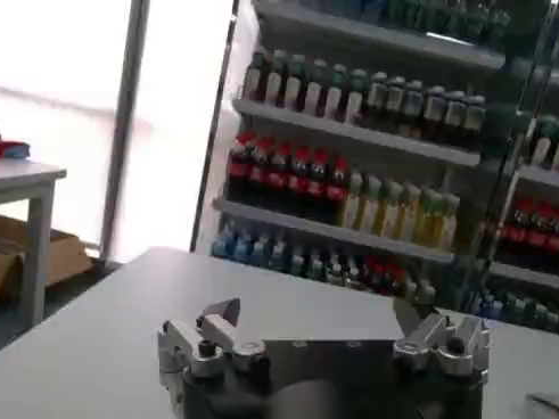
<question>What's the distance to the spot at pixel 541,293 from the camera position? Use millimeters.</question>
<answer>1464 millimeters or so.</answer>
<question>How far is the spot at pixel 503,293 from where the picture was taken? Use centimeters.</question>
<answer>143.4 centimeters or so.</answer>
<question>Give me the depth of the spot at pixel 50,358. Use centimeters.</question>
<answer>Around 31.2 centimeters.</answer>
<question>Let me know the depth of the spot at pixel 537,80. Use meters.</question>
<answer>1.129 meters.</answer>
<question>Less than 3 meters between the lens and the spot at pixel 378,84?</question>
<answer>yes</answer>
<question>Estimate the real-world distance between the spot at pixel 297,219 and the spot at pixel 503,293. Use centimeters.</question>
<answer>roughly 88.2 centimeters</answer>
